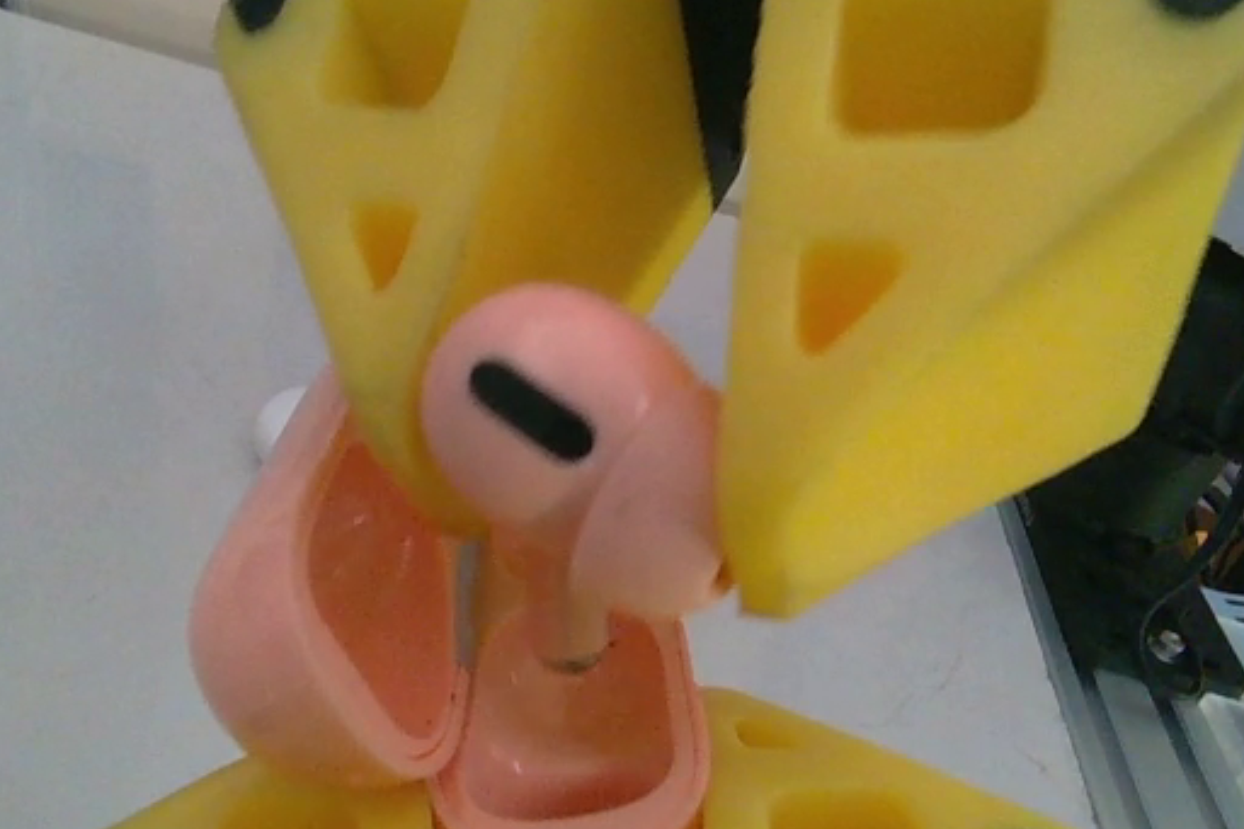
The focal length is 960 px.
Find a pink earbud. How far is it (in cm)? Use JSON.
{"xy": [571, 425], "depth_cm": 5.1}
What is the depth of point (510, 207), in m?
0.062
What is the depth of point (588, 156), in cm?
7.3
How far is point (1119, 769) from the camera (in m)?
0.331
